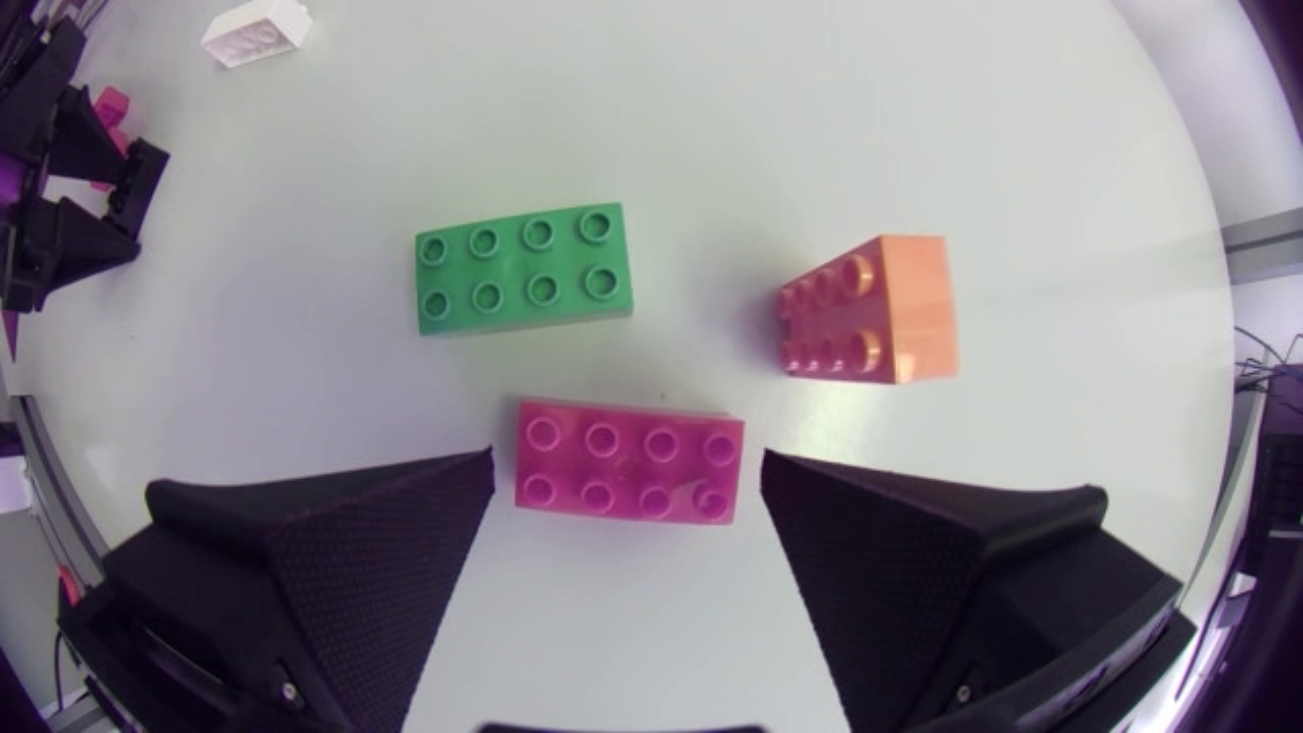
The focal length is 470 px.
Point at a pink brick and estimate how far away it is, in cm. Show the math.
Location: (628, 453)
Edges: (515, 453), (738, 473)
Span in the image = √((738 − 515)² + (473 − 453)²) = 224 px
True span ≈ 6.3 cm
Distance from the camera = focal length × true span ÷ span in the image = 470 × 6.3 ÷ 224 = 13.2 cm
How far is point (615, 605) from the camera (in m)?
0.141
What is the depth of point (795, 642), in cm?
14.1
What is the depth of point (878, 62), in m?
0.153
